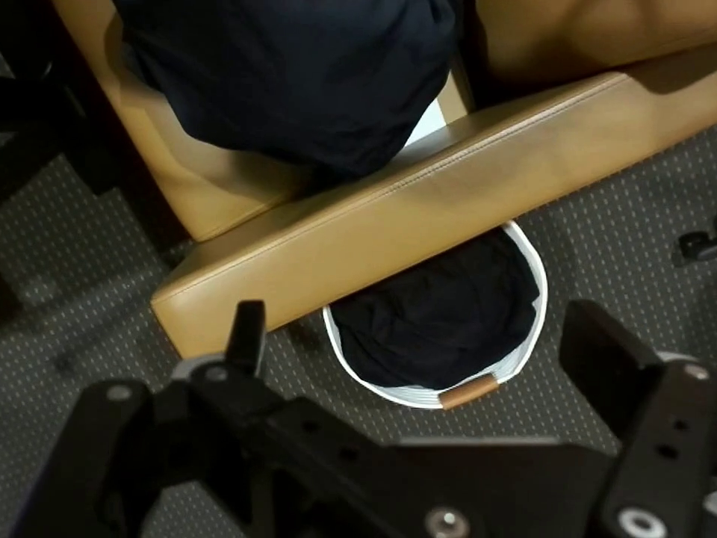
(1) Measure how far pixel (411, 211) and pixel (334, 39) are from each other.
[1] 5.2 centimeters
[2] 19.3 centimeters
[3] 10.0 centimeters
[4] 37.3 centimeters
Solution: 2
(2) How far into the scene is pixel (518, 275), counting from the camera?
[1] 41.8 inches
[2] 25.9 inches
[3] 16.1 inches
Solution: 1
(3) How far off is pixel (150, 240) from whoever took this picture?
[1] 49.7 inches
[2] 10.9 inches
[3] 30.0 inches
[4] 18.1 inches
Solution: 1
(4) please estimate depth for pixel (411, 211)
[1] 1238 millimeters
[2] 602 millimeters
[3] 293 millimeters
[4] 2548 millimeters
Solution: 2
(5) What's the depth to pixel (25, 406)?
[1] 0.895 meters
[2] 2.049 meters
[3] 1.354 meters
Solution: 3
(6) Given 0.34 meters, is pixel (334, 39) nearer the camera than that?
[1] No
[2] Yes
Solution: 1
